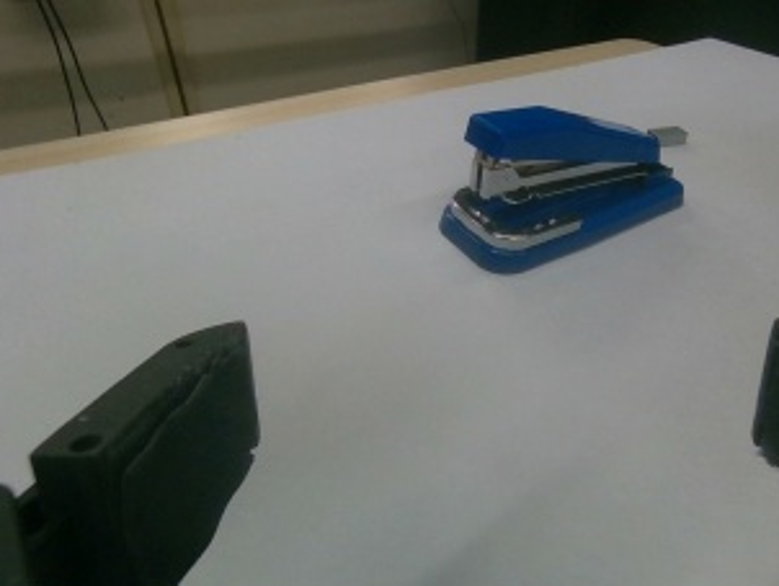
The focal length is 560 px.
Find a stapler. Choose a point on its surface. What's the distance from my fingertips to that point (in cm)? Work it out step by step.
Where the fingertips would meet: pixel (494, 347), depth ~ 11.4 cm
Stapler: pixel (568, 179), depth ~ 27.2 cm
Forward = object depth - fingertip depth = 27.2 - 11.4 = 15.8 cm
Right of the fingertips ~ 5.0 cm
Down from the fingertips ~ -7.1 cm
Straight-line distance = sqrt(forward**2 + right**2 + down**2) = sqrt(15.8**2 + 5.0**2 + (-7.1)**2) = 18.0 cm
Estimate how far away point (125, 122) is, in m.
1.272
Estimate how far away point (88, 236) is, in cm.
26.8
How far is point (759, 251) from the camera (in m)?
0.278
